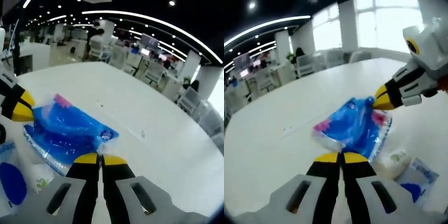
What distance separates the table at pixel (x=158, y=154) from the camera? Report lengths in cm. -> 30.3 centimetres.
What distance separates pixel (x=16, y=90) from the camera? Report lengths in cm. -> 9.7 centimetres.
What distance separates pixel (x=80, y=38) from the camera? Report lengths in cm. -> 369.3 centimetres.
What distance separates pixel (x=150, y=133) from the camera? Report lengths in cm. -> 37.0 centimetres.
